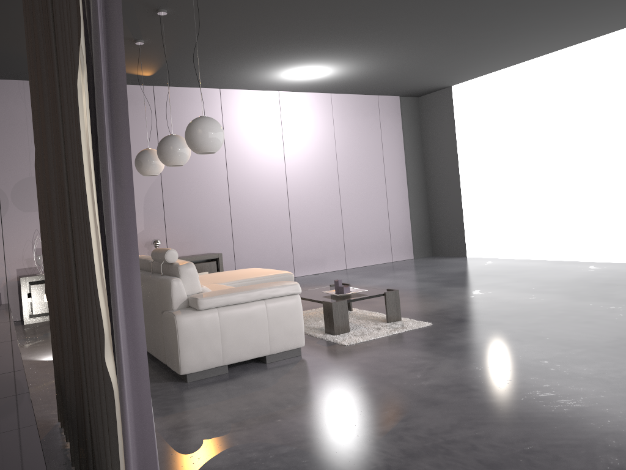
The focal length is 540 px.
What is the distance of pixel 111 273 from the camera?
1.82m

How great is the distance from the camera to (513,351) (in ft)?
11.7

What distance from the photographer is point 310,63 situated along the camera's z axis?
7.22 metres

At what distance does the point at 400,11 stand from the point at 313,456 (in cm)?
459

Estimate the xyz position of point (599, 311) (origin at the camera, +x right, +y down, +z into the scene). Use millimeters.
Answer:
(2368, 856, 4477)

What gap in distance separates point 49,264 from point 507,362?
2.71 m

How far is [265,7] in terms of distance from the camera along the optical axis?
5131 mm

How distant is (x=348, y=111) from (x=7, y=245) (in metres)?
5.57

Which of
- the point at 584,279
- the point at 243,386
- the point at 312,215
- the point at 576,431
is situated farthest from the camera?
the point at 312,215

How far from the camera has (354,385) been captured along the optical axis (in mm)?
3156

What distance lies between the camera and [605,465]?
2.01 metres

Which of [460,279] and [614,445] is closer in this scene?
[614,445]

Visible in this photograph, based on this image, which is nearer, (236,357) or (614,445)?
(614,445)

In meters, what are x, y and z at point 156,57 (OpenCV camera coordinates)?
(-1.85, -1.78, 6.40)

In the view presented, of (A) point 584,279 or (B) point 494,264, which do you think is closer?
(A) point 584,279

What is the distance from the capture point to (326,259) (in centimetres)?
900

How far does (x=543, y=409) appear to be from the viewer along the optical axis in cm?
257

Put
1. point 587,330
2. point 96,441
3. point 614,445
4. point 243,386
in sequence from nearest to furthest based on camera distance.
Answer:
point 96,441, point 614,445, point 243,386, point 587,330

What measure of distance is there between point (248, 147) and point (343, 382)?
564cm

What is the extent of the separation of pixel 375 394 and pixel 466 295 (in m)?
3.04

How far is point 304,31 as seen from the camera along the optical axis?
593 centimetres

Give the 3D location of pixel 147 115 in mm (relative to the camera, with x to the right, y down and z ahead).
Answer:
(-2326, -1296, 7618)

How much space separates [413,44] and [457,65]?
1.54 m
